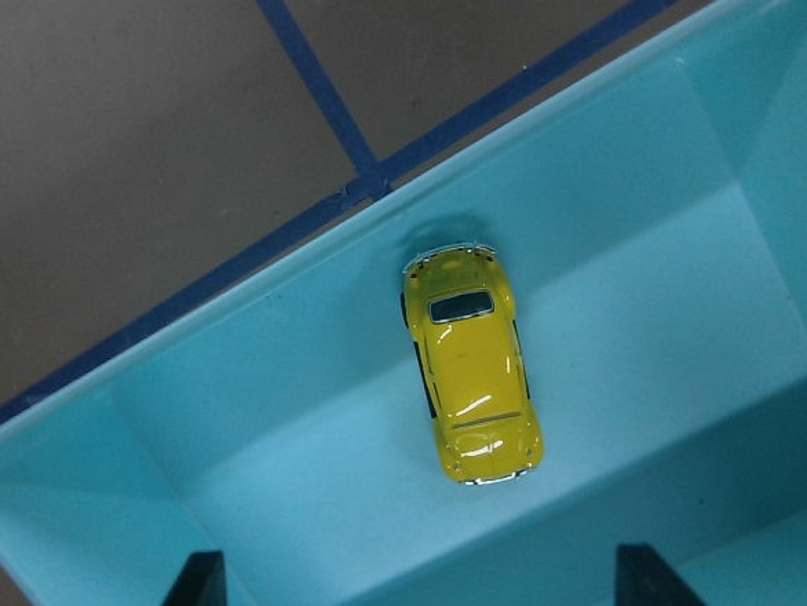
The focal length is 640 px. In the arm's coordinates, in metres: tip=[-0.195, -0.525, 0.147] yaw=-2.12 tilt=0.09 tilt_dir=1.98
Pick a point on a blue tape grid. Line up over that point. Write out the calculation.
Blue tape grid: pixel (373, 179)
Spot straight below the gripper: (409, 397)
Error right in the image ≈ -0.016 m
Error up in the image ≈ 0.101 m
Image right, in the arm's axes = (cos(yaw), sin(yaw)) = (cos(-2.12), sin(-2.12)) = (-0.522, -0.853)
Image up, in the arm's axes = (-sin(yaw), cos(yaw)) = (0.853, -0.522)
Move = error right * image right + error up * image up = -0.016 * (-0.522, -0.853) + 0.101 * (0.853, -0.522) = (0.095, -0.039) m
New position = tip + move = (-0.195, -0.525) + (0.095, -0.039) = (-0.100, -0.564) m
Length of the move = sqrt(0.095^2 + (-0.039)^2) = 0.103 m
Already lined up (within 0.02 m)? 0.103 >= 0.02, so no
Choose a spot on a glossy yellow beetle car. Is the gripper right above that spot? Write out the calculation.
Glossy yellow beetle car: pixel (456, 299)
Spot straight below the gripper: (409, 397)
Error right in the image ≈ 0.018 m
Error up in the image ≈ 0.051 m
Image right, in the arm's axes = (cos(yaw), sin(yaw)) = (cos(-2.12), sin(-2.12)) = (-0.522, -0.853)
Image up, in the arm's axes = (-sin(yaw), cos(yaw)) = (0.853, -0.522)
Move = error right * image right + error up * image up = 0.018 * (-0.522, -0.853) + 0.051 * (0.853, -0.522) = (0.034, -0.042) m
New position = tip + move = (-0.195, -0.525) + (0.034, -0.042) = (-0.161, -0.567) m
Length of the move = sqrt(0.034^2 + (-0.042)^2) = 0.054 m
Lined up (within 0.02 m)? 0.054 >= 0.02, so no
